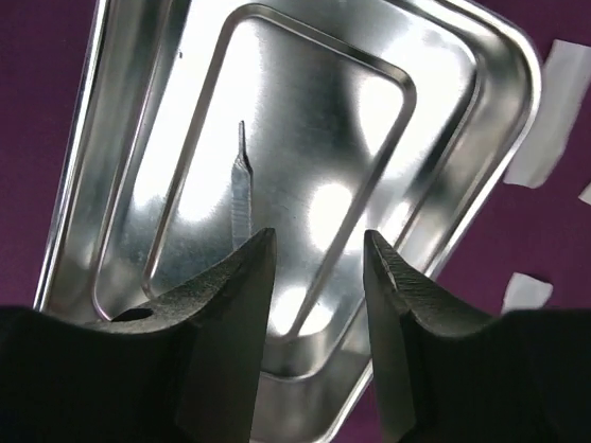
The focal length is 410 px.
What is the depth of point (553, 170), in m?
0.207
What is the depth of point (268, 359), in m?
0.253
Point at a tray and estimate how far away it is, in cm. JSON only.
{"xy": [385, 95], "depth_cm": 19.4}
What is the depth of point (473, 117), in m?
0.196
